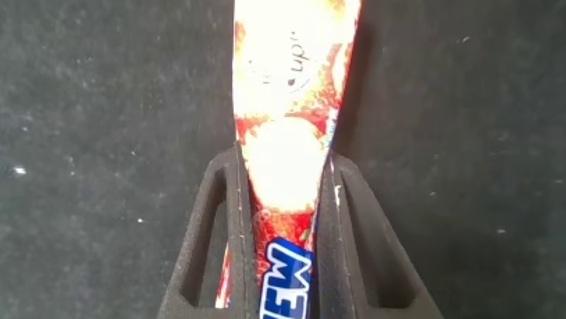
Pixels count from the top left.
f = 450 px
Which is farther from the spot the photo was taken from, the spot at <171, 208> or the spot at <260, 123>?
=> The spot at <171, 208>
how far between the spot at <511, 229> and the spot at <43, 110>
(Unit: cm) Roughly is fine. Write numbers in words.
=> Fourteen centimetres
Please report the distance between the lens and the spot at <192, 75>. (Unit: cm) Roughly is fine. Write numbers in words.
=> Thirteen centimetres
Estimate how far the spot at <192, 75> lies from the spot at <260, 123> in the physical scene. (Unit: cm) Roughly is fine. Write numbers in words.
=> Three centimetres
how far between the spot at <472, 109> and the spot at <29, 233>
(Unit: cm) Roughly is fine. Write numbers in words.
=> Fourteen centimetres
